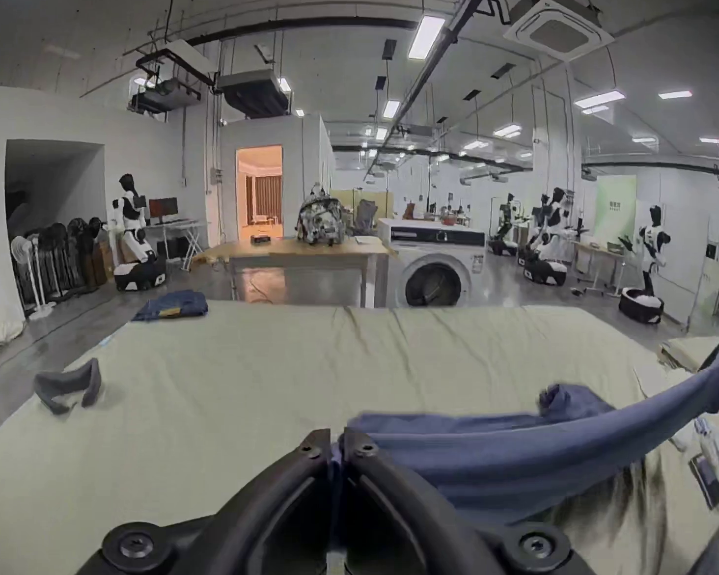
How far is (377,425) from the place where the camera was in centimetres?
45.7

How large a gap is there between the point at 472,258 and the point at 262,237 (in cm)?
126.4

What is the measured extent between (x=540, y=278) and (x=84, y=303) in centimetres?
659.9

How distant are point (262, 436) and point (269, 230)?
22.858 ft

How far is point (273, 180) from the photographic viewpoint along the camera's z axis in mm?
6411

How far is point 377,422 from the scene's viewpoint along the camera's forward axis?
1.528 ft

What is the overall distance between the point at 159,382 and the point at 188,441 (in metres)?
0.211

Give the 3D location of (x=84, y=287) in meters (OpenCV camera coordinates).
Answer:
(-4.237, -0.107, 2.927)

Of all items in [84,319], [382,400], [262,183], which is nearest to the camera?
[382,400]

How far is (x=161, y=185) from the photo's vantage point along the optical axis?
458.7cm

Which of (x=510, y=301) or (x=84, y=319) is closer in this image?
(x=84, y=319)

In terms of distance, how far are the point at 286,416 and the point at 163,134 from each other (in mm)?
6674

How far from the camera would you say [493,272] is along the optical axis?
4741 millimetres

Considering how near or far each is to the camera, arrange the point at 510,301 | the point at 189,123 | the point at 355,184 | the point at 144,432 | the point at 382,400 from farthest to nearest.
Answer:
the point at 355,184 → the point at 189,123 → the point at 510,301 → the point at 382,400 → the point at 144,432

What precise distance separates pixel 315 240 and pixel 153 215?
14.843 feet

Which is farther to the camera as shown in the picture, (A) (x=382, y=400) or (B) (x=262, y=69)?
(B) (x=262, y=69)

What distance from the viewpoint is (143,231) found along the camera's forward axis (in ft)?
9.656

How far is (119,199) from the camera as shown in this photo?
8.105ft

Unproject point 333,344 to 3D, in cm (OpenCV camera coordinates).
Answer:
(-7.2, 16.0, 76.5)

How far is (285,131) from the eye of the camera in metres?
5.684

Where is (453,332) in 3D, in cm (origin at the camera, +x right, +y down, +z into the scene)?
(30.4, 14.2, 86.9)

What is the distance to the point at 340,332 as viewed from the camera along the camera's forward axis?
0.841m

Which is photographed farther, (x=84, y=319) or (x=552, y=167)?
(x=552, y=167)
